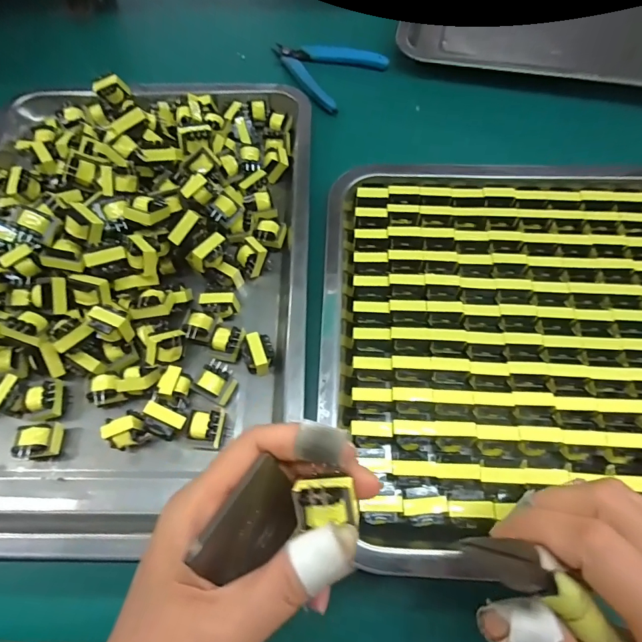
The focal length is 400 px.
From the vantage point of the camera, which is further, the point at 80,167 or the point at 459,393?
the point at 80,167

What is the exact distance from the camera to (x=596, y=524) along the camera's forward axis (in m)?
0.143

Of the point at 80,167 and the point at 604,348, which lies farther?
the point at 80,167

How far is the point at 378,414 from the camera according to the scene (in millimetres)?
244

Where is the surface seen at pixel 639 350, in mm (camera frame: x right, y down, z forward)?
(204, 19, 257)

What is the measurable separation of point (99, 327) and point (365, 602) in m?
0.224

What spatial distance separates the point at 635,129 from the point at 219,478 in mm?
593

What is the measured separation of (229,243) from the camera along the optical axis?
31.8 centimetres

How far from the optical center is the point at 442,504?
219 millimetres

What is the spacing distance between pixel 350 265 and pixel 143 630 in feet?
0.765

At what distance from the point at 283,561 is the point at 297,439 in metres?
0.044

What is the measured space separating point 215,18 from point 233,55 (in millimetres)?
62

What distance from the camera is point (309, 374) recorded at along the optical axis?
0.842ft

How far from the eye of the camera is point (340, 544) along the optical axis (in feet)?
0.489

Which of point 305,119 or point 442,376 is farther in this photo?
point 305,119

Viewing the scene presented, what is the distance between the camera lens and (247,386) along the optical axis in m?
0.273

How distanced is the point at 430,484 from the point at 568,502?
7.3 cm

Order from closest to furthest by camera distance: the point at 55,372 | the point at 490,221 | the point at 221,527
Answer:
1. the point at 221,527
2. the point at 55,372
3. the point at 490,221

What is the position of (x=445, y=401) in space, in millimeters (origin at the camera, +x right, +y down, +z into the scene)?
(75, 48, 242)

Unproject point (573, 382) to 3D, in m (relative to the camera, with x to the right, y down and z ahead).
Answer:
(0.158, 0.038, 0.251)

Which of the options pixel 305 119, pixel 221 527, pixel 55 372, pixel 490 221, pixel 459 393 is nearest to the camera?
pixel 221 527

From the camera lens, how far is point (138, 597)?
0.511ft

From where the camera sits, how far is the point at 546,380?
25.1 centimetres
